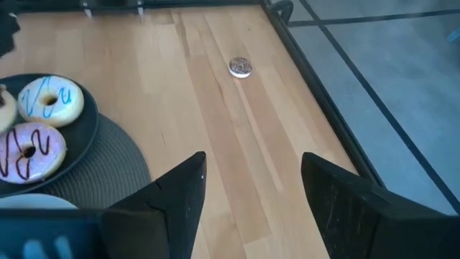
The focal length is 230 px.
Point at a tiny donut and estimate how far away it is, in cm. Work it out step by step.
Position in the image: (32, 143)
Edges: (33, 122), (33, 182)
Apparent size = 182 - 122 = 60 px
True size ≈ 8.1 cm
Depth = focal length · true size / apparent size = 230 · 8.1 / 60 = 31.1 cm
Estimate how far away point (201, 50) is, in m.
0.51
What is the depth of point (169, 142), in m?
0.38
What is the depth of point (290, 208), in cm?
36.2
